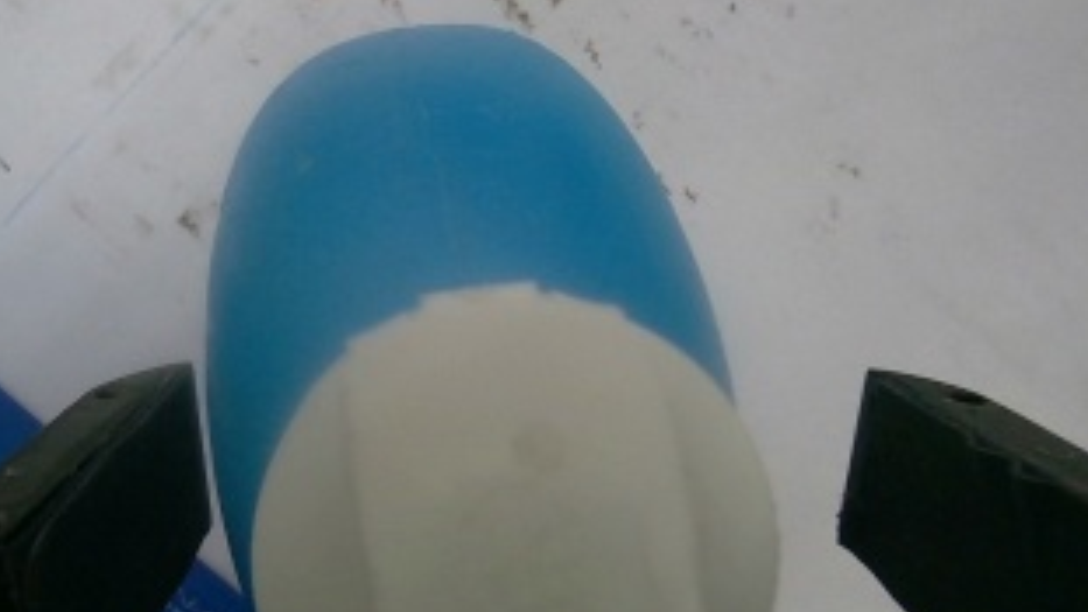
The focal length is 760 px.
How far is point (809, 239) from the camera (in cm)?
23.5
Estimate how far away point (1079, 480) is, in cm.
6.6
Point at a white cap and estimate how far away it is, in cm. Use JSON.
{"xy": [516, 533], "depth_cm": 3.9}
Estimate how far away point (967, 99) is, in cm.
23.5
